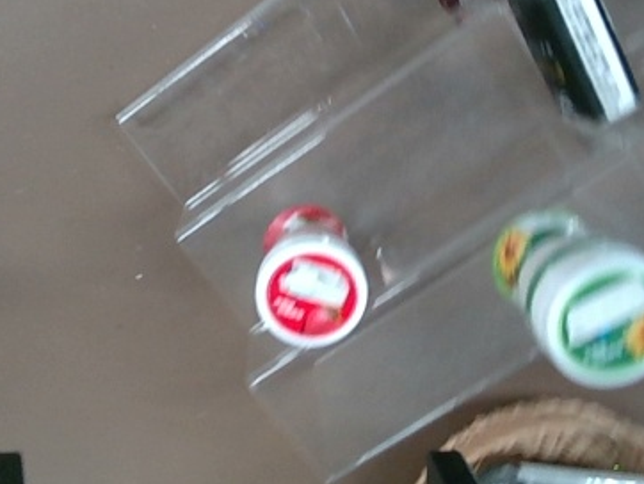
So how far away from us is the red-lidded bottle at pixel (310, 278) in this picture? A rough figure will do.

33 cm or so.

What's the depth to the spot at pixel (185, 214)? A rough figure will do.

The depth is 50 cm.

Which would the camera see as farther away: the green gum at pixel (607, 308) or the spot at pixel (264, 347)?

The spot at pixel (264, 347) sits farther back.

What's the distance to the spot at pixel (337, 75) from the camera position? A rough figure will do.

Close to 47 cm.

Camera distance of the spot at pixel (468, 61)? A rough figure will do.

Depth: 47 cm.

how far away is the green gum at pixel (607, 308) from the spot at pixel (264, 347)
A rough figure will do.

Roughly 30 cm in a straight line.

